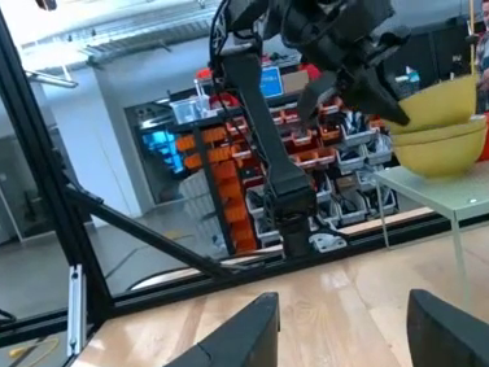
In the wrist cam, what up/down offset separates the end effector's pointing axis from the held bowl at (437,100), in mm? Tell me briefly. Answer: Roughly 33 millimetres up.
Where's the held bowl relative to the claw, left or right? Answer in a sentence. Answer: The answer is right.
